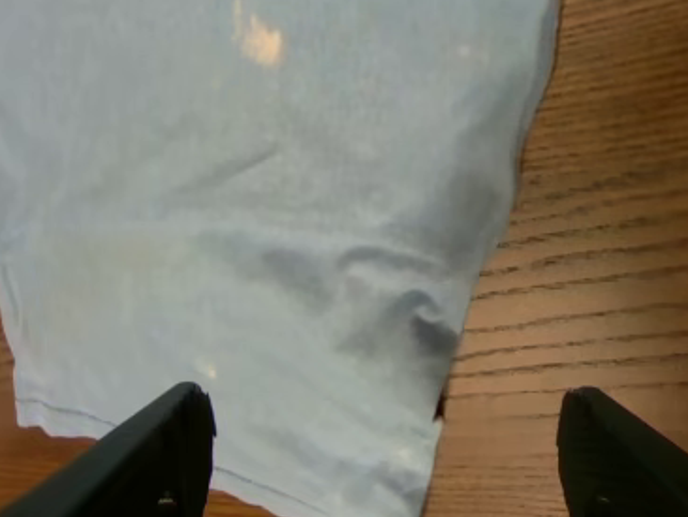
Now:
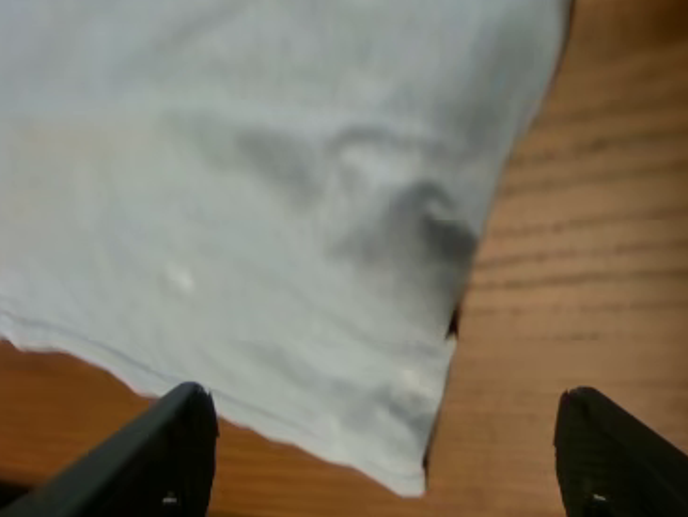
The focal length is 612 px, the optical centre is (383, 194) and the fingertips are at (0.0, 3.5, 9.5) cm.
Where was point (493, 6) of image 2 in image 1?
[464, 162]
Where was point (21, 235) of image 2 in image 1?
[65, 333]
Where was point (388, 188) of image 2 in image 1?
[385, 296]
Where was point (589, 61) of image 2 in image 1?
[539, 198]
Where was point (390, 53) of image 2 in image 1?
[387, 192]
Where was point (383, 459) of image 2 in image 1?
out of view
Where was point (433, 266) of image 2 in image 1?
[422, 359]
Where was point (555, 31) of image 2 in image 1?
[510, 182]
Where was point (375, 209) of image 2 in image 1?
[374, 313]
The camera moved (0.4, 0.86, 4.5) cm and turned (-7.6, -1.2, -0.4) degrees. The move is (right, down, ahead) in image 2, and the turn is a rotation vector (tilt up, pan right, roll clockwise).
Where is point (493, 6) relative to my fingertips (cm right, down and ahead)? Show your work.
Match in image 1: (464, 162)
Lens distortion: small
With the camera's turn undone = (464, 162) rotated by (7.6, 1.2, 0.4) degrees = (479, 80)
Parallax in y = 80 - 6 = 74 px
Pixels from centre = 80 - 194 = -114 px
Depth = (focal length · move down - pixels from centre · move ahead) / parallax = (612 · 0.86 - (-114) · 4.5) / 74 = (526.32 - (-513)) / 74 = 1039.32 / 74 = 14.0 cm
Right of the camera = (x - centre x) · depth / focal length = (493 - 383) · 14.0 / 612 = 2.5 cm
Down from the camera = (y - centre y) · depth / focal length = (6 - 194) · 14.0 / 612 = -4.3 cm
Offset = (right, down, depth) - fingertips = (2.5, -4.3, 14.0) - (0.0, 3.5, 9.5) = (2.5, -7.8, 4.5) cm
Between the fingers? no
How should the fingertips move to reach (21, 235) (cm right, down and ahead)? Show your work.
Match in image 1: (65, 333)
Lens distortion: small
With the camera's turn undone = (65, 333) rotated by (7.6, 1.2, 0.4) degrees = (87, 247)
Parallax in x = 87 - 21 = 66 px
Pixels from centre = 87 - 383 = -296 px
Depth = (focal length · move right - pixels from centre · move ahead) / parallax = (612 · 0.4 - (-296) · 4.5) / 66 = (244.8 - (-1332)) / 66 = 1576.8 / 66 = 23.9 cm
Right of the camera ≈ -14.3 cm
Down from the camera ≈ 1.6 cm
Offset = (right, down, depth) - fingertips = (-14.3, 1.6, 23.9) - (0.0, 3.5, 9.5) = (-14.3, -1.9, 14.4) cm
Between the fingers? no
